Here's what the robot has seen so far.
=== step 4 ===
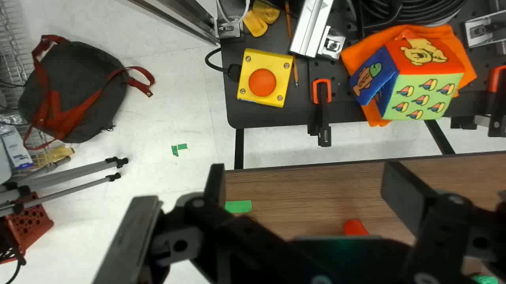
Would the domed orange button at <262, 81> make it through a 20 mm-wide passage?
no

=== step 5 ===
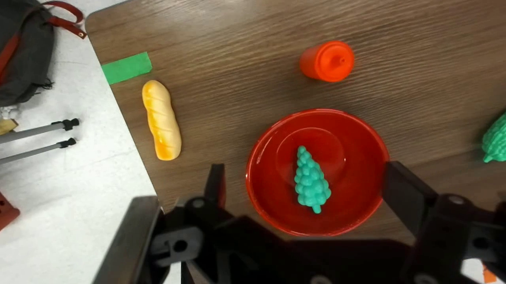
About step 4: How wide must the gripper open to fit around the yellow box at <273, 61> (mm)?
72 mm

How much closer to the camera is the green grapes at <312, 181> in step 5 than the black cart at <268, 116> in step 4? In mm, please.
147 mm

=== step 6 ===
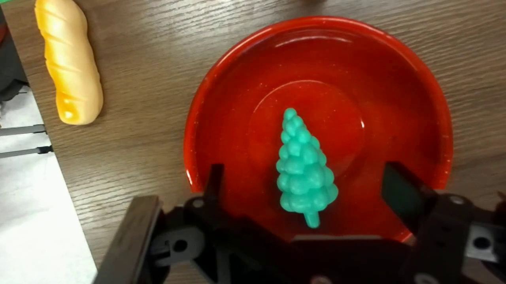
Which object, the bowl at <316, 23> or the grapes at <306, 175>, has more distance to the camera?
the grapes

